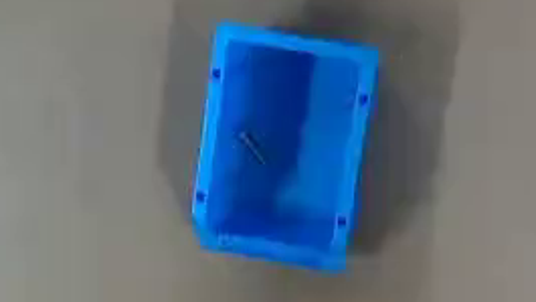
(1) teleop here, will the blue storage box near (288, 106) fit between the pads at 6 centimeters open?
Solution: no
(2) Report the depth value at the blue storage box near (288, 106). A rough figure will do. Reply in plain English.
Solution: The blue storage box near (288, 106) sits 0.62 meters from the camera.
